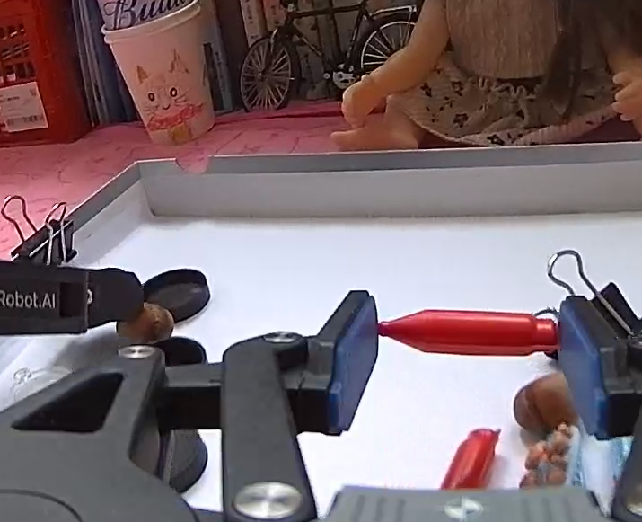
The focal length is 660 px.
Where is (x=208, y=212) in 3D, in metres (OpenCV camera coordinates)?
(-0.063, -0.026, 0.372)

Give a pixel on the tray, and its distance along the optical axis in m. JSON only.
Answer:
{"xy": [430, 173], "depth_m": 0.317}

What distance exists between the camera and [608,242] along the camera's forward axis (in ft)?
0.89

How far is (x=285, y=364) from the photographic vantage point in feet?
0.33

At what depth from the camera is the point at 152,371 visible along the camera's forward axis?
9.1cm

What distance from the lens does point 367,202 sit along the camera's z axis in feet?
1.10

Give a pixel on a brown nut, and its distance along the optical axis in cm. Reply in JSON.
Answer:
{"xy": [540, 407], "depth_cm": 18.8}

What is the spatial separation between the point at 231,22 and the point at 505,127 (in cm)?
26.2

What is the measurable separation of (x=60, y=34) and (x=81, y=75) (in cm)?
4.4

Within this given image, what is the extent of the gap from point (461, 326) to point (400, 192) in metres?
0.19

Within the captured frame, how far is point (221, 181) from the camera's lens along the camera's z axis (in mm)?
362

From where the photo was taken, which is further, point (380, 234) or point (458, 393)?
point (380, 234)

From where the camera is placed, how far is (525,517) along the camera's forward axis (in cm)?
5.7

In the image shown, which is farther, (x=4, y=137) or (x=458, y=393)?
(x=4, y=137)

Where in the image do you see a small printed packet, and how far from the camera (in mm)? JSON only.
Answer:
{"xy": [551, 456], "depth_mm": 174}

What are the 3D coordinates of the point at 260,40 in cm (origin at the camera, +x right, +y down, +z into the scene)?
(-5.3, -17.6, 52.5)

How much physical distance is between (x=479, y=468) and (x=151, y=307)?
14.8cm

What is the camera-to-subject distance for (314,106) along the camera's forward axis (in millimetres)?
506

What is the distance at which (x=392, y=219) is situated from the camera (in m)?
0.33

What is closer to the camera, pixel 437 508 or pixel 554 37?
pixel 437 508
